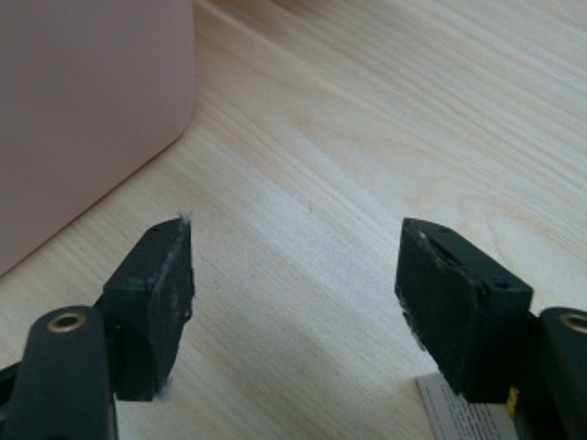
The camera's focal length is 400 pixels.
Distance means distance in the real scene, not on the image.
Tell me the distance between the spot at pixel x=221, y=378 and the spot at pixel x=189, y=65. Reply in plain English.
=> A string stretched from the spot at pixel x=221, y=378 to the spot at pixel x=189, y=65 would measure 10.6 cm.
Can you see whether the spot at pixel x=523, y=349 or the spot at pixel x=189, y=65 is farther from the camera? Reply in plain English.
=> Comparing the spot at pixel x=523, y=349 with the spot at pixel x=189, y=65, the object at greater depth is the spot at pixel x=189, y=65.
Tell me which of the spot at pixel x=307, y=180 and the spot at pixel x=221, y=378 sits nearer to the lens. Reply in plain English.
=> Of the two, the spot at pixel x=307, y=180 and the spot at pixel x=221, y=378, the one nearest the camera is the spot at pixel x=221, y=378.
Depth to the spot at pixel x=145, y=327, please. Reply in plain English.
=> From the lens, the spot at pixel x=145, y=327 is about 6.6 cm away.
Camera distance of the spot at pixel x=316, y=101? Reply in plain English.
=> The depth of the spot at pixel x=316, y=101 is 18.1 cm.
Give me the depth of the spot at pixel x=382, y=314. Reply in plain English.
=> From the lens, the spot at pixel x=382, y=314 is about 14.2 cm away.
